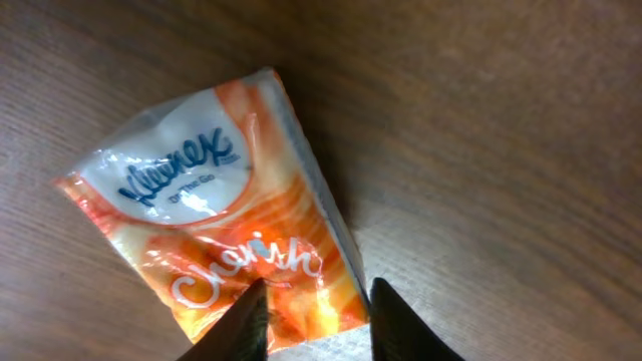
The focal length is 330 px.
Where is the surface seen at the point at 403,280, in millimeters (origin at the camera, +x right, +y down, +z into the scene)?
(30, 36, 118)

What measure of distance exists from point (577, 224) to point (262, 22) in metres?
0.126

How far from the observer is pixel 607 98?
0.101 m

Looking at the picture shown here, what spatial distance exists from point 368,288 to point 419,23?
0.087m

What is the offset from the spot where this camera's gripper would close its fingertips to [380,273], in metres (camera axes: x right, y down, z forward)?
(0.022, -0.001, 0.021)

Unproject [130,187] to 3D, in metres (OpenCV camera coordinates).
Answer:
(-0.046, 0.001, 0.078)

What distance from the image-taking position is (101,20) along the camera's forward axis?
82 millimetres

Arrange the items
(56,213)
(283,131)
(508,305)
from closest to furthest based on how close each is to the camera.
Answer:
(283,131) → (56,213) → (508,305)

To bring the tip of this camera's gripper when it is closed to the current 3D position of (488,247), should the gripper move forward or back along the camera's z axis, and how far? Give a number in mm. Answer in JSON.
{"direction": "forward", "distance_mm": 21}

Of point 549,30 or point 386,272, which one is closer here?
point 549,30

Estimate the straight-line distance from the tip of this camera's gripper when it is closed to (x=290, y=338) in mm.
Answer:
17

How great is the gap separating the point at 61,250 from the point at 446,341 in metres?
0.143

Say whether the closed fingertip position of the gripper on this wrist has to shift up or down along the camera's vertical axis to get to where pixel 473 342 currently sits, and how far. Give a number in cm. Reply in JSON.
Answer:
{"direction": "down", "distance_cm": 3.2}

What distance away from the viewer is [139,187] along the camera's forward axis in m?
0.077

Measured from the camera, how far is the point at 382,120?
97 mm

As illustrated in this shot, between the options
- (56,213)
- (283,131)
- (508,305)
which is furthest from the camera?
(508,305)

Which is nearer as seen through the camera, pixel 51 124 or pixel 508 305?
pixel 51 124

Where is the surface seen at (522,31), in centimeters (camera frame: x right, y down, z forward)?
(5.7, -4.2, 9.1)

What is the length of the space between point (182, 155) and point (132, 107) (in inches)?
1.14

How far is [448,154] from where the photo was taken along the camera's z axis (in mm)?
103

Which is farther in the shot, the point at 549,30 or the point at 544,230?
the point at 544,230

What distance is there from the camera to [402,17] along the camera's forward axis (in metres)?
0.087

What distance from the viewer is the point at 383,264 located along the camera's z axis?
11.5cm

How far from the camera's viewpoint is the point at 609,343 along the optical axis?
139mm

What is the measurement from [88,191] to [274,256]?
48mm

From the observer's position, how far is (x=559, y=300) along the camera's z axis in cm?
12.8

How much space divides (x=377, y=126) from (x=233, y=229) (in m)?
0.051
